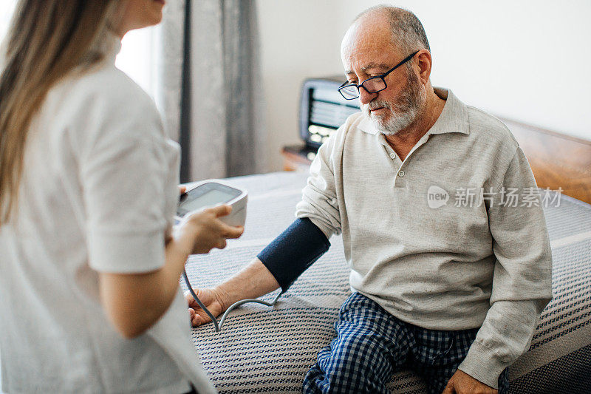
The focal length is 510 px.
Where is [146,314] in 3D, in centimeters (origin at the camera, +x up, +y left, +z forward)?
(-15, 19, 65)

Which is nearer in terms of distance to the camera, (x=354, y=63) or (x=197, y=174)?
(x=354, y=63)

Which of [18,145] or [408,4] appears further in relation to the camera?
[408,4]

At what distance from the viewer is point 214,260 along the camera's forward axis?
1569 mm

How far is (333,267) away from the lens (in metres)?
1.57

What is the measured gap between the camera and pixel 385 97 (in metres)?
1.21

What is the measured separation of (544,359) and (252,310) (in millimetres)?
737

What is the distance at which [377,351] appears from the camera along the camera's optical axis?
112 cm

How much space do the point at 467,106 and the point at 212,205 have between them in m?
0.67

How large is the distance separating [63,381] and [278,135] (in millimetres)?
2646

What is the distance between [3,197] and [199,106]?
6.94 ft

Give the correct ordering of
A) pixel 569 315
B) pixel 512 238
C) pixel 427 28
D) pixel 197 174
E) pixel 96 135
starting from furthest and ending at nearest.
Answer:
pixel 197 174, pixel 427 28, pixel 569 315, pixel 512 238, pixel 96 135

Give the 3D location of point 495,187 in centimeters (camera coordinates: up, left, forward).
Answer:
(2, -45, 115)

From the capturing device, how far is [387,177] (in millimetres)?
1250

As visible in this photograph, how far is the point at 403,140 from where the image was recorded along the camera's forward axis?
126 cm

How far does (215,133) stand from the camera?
280 cm

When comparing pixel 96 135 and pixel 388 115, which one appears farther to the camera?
pixel 388 115

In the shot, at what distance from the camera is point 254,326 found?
1.27 meters

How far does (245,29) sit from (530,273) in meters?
2.19

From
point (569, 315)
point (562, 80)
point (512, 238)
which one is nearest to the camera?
point (512, 238)

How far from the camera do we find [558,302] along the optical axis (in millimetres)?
1380

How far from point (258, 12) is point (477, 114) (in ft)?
6.43

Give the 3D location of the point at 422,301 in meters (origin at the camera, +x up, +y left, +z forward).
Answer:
(-0.24, -0.30, 1.20)
